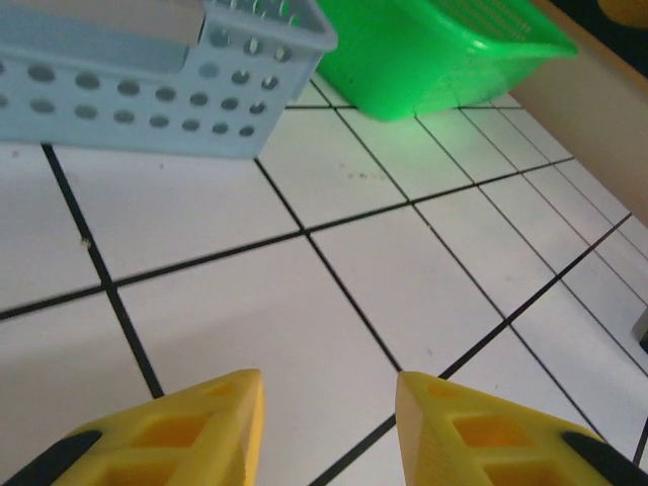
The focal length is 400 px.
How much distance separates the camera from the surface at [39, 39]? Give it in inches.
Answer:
Estimated at 5.3 inches.
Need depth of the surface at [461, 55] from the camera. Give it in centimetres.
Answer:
Approximately 26.3 centimetres.
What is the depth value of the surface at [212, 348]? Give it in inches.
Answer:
6.1 inches, roughly.
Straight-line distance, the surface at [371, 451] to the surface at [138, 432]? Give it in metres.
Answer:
~0.118 metres
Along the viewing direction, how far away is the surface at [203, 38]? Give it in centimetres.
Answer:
Close to 15.1 centimetres.
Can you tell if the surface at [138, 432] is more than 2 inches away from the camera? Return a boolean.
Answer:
True
